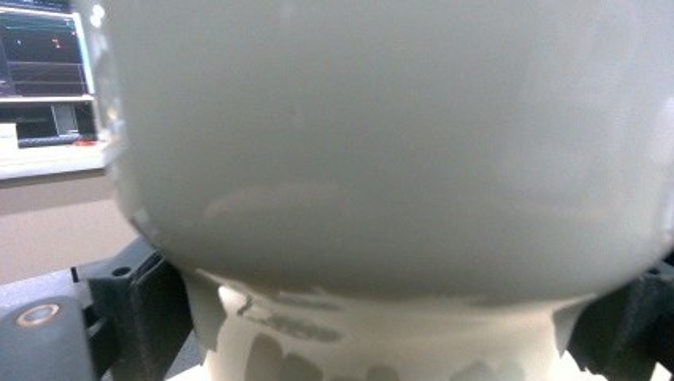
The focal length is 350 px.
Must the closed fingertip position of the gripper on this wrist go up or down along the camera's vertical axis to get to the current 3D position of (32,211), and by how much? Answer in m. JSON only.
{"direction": "down", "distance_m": 0.062}

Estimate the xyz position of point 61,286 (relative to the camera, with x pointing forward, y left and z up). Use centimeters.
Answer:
(171.2, 138.0, -48.1)

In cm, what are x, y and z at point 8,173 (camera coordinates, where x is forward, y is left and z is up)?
(102.9, 98.5, 5.0)

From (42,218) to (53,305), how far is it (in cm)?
142.2

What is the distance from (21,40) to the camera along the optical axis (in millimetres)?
1307

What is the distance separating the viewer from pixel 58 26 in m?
1.37

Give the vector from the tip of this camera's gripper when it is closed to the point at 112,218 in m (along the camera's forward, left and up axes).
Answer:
(1.155, 0.842, -0.095)

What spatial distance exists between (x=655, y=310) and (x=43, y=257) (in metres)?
1.55

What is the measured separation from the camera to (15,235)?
3.627 ft

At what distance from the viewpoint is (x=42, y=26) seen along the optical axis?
1.34 meters

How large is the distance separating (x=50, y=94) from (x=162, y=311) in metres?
1.79

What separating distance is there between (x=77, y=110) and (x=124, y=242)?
683 mm

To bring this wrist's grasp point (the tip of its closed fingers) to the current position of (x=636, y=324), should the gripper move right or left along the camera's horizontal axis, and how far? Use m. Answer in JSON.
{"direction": "right", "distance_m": 0.050}

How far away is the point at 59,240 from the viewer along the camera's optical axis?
1183 mm

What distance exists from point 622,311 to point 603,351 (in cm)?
1.1

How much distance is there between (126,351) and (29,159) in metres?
1.37

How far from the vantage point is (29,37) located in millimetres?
1320

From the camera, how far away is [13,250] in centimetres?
111.3

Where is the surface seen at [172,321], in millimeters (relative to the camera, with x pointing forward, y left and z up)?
(79, 38, -30)

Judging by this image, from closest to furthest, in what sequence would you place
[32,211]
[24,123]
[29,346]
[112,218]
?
[29,346], [32,211], [112,218], [24,123]

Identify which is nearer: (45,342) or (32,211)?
(45,342)

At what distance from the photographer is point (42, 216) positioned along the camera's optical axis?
3.729ft

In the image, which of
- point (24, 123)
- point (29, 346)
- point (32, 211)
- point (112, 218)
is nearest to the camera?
point (29, 346)

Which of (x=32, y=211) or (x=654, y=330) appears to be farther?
(x=32, y=211)

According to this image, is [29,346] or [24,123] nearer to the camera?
[29,346]

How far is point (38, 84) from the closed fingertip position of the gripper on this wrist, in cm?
178.5

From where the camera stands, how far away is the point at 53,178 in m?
1.13
